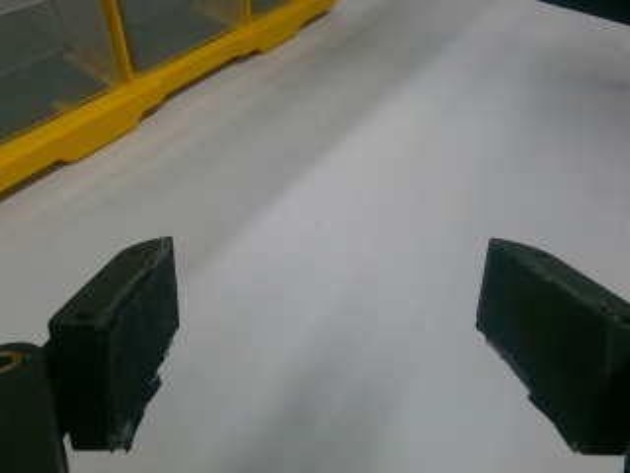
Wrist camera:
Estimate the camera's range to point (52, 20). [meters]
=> 0.22 m or so.
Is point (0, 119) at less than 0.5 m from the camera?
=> Yep
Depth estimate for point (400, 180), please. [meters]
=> About 0.29 m.
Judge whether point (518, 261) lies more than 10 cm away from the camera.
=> Nope
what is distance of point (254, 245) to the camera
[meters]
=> Roughly 0.24 m from the viewpoint.
